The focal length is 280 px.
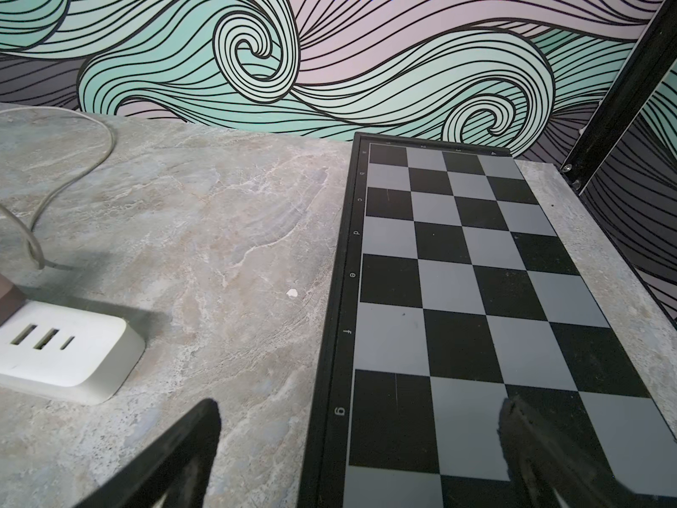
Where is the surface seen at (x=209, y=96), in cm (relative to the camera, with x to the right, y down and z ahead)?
(-18.6, -21.3, 42.3)

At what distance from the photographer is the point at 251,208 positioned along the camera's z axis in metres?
0.285

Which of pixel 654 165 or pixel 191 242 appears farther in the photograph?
pixel 654 165

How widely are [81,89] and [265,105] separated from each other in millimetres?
264

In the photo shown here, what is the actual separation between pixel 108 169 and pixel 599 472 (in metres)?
0.420

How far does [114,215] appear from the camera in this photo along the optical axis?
272 millimetres

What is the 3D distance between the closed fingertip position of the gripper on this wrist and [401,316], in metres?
0.090

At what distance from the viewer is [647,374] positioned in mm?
188

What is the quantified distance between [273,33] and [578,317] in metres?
0.430

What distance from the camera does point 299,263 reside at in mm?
242

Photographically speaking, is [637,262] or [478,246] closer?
[478,246]

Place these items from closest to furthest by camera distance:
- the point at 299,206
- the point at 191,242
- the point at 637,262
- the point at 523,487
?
the point at 523,487, the point at 191,242, the point at 299,206, the point at 637,262

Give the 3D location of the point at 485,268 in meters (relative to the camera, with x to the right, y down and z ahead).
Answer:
(0.109, 0.010, 0.206)

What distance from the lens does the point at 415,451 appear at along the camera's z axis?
0.133 metres

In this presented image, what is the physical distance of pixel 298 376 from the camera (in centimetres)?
18.3

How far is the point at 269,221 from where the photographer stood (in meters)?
0.274

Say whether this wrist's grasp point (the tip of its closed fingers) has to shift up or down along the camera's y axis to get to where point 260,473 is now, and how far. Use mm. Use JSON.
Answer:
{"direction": "down", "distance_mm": 57}

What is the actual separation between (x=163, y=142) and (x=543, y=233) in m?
0.424

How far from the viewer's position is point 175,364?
18.7 cm

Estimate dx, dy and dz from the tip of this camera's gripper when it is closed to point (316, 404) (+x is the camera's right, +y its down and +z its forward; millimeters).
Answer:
(-17, 21, 50)

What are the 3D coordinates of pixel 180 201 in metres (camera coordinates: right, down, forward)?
(-0.154, -0.049, 0.289)

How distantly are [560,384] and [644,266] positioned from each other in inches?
11.29

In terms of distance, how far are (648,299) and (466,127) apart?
0.294 meters

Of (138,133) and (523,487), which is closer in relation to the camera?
(523,487)

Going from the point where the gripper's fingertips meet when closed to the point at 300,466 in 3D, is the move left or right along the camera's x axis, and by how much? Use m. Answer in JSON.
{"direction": "left", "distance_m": 0.026}

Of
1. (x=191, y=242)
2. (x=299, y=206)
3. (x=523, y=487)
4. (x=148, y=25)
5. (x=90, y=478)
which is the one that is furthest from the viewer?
(x=148, y=25)

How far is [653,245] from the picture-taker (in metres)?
0.302
